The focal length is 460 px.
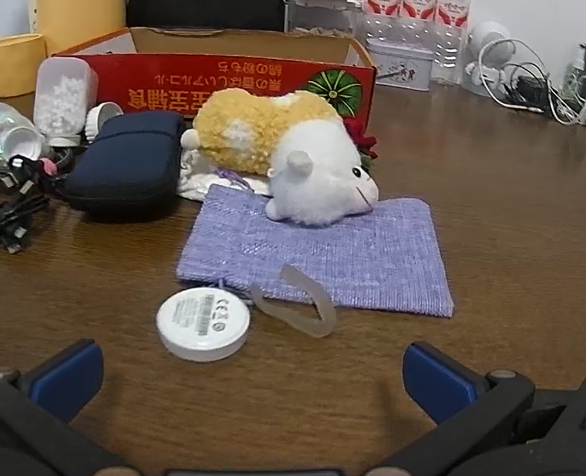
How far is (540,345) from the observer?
0.700ft

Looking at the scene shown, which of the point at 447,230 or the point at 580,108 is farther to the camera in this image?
the point at 580,108

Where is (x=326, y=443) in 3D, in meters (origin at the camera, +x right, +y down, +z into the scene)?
(0.013, 0.076, 0.160)

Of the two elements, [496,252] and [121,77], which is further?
[121,77]

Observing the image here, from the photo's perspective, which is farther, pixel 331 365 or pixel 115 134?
pixel 115 134

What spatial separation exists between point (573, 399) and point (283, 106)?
262 millimetres

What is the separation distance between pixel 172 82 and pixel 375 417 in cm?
36.4

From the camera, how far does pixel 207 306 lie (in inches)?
8.06

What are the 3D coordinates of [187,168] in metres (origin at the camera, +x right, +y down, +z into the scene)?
(-0.073, -0.049, 0.314)

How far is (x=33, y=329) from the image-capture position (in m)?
0.190

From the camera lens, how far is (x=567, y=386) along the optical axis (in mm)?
189

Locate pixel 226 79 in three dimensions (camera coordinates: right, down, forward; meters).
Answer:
(-0.062, -0.151, 0.417)

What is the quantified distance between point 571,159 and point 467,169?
0.202 metres

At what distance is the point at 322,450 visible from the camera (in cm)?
15.8

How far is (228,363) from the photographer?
190 millimetres

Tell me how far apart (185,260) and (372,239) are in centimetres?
10.6

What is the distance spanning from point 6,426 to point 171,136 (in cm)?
27.4

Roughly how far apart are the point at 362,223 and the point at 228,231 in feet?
0.259

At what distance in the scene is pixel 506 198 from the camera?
14.29 inches

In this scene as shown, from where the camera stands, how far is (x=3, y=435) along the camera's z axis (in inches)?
2.70

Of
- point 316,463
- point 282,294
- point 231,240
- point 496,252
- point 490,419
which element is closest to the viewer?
point 490,419

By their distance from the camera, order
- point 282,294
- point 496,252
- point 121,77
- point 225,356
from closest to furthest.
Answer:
point 225,356, point 282,294, point 496,252, point 121,77

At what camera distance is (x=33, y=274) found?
0.733 ft
